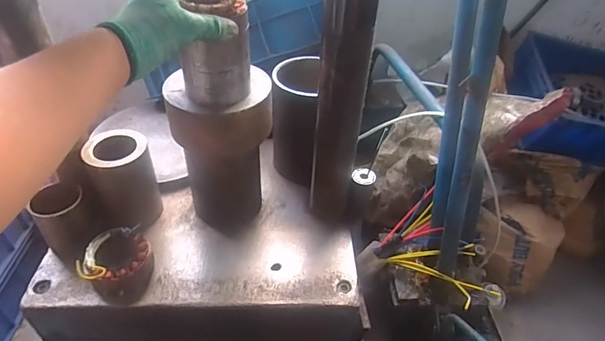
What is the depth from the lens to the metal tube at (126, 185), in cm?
63.6
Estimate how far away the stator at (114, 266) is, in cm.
57.4
